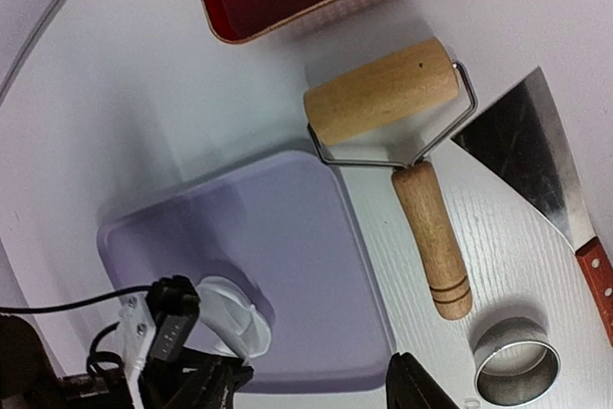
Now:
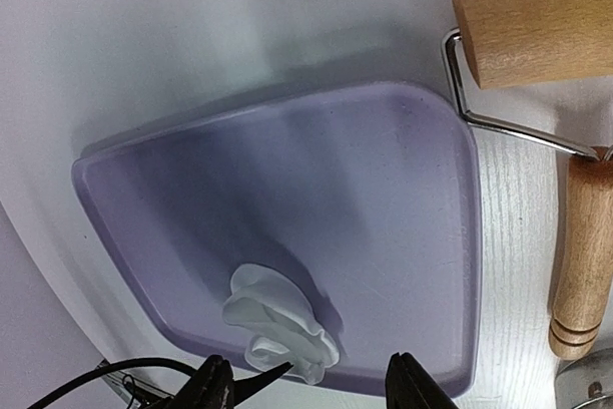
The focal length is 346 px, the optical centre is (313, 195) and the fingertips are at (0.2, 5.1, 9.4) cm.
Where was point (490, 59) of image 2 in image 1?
[319, 127]
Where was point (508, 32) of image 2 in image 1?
[324, 113]
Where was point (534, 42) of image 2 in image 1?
[337, 114]
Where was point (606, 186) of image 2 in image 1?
[406, 178]
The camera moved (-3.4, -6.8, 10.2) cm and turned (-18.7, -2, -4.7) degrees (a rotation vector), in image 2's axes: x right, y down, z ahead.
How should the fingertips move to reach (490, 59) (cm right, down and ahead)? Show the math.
In image 1: (319, 127)
Lens distortion: too large to triangulate
Estimated depth ≈ 8.4 cm
Right of the camera ≈ 5.0 cm
Down from the camera ≈ -3.9 cm
From the fingertips = (right, down, depth) - fingertips = (5.0, -3.9, 8.4) - (0.2, 5.1, 9.4) = (4.8, -9.0, -1.0) cm
Would the fingertips close on that exact spot? no
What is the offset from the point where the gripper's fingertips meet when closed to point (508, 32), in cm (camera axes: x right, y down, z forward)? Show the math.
In image 1: (324, 113)
Lens distortion: too large to triangulate
Estimated depth ≈ 7.7 cm
Right of the camera ≈ 5.4 cm
Down from the camera ≈ -4.5 cm
From the fingertips = (right, down, depth) - fingertips = (5.4, -4.5, 7.7) - (0.2, 5.1, 9.4) = (5.2, -9.6, -1.7) cm
Would the fingertips close on that exact spot? no
